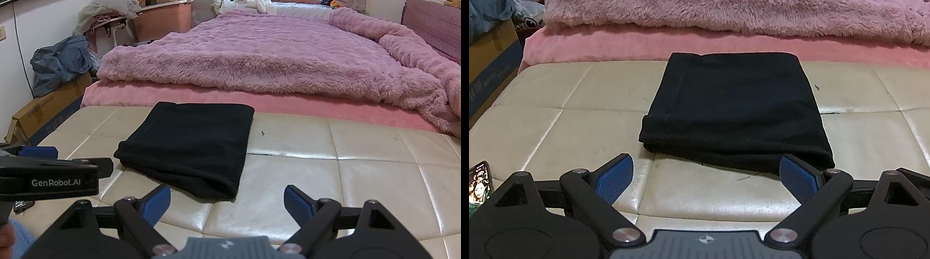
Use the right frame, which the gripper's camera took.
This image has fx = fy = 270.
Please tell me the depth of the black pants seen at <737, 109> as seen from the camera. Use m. 0.348 m
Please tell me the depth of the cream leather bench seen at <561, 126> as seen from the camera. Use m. 0.391 m
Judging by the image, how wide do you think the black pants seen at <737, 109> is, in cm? 23.4 cm
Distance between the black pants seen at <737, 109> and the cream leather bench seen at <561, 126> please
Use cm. 28.1 cm
